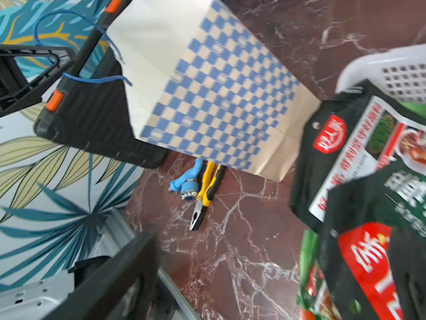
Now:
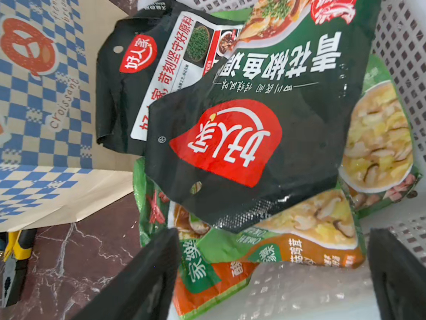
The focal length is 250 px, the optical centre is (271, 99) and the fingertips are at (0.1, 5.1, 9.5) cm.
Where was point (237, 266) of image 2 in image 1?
out of view
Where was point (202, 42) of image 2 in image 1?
[384, 133]
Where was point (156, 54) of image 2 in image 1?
[344, 140]
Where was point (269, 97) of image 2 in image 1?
out of view
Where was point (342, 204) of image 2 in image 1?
out of view
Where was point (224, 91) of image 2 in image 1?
[397, 214]
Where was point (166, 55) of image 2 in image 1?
[351, 141]
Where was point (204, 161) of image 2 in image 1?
[367, 284]
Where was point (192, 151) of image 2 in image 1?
[355, 258]
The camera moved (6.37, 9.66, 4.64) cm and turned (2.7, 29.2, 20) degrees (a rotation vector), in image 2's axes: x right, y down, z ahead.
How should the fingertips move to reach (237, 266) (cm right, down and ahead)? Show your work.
Match in image 1: out of view, so can't triangulate
Estimated depth ≈ 21.1 cm
Right of the camera ≈ -2.9 cm
Down from the camera ≈ 13.2 cm
From the fingertips = (right, down, depth) - fingertips = (-2.9, 13.2, 21.1) - (0.1, 5.1, 9.5) = (-3.0, 8.1, 11.6) cm
If I closed now, would that point be between the fingertips? no
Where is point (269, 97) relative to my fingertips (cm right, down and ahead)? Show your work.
Match in image 1: out of view, so can't triangulate
Estimated depth ≈ 18.0 cm
Right of the camera = (x - centre x) × depth / focal length = (269 - 271) × 18.0 / 250 = -0.1 cm
Down from the camera = (y - centre y) × depth / focal length = (97 - 99) × 18.0 / 250 = -0.1 cm
From the fingertips = (right, down, depth) - fingertips = (-0.1, -0.1, 18.0) - (0.1, 5.1, 9.5) = (-0.2, -5.2, 8.5) cm
If I closed now, would that point be between the fingertips? no
